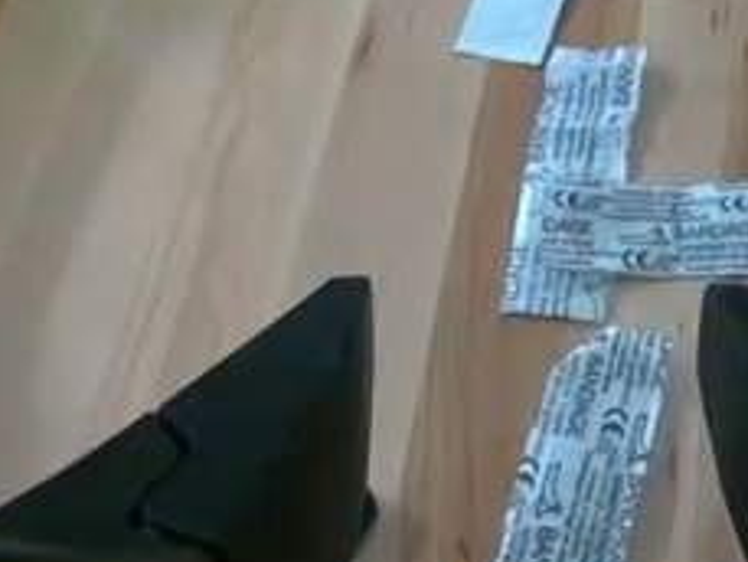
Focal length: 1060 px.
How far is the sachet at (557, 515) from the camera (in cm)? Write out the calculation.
Actual size: about 2.8 cm
Edge pixels: (512, 504), (632, 534)
Apparent size = sqrt((632 - 512)^2 + (534 - 504)^2) = 124 px
Depth = focal length * actual size / apparent size = 1060 * 2.8 / 124 = 23.9 cm
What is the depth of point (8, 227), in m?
0.320
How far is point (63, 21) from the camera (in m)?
0.366
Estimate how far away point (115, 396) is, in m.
0.283
